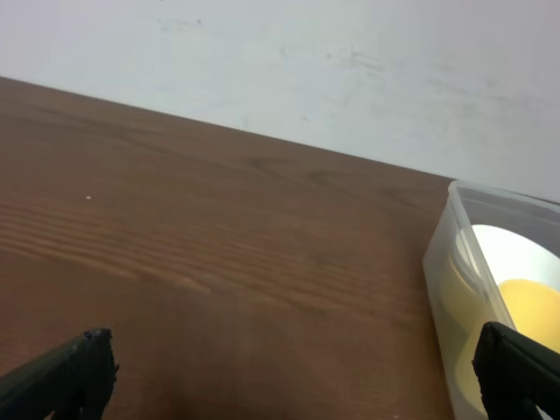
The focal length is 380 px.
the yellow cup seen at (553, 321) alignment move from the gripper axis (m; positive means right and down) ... [0.19, 0.12]
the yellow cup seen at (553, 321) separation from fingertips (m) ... 0.26
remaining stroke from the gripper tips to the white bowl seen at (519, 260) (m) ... 0.24
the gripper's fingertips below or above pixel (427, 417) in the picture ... above
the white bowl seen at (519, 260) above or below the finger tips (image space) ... above
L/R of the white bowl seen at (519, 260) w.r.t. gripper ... right
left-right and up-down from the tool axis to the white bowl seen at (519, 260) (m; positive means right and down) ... [0.23, 0.14]
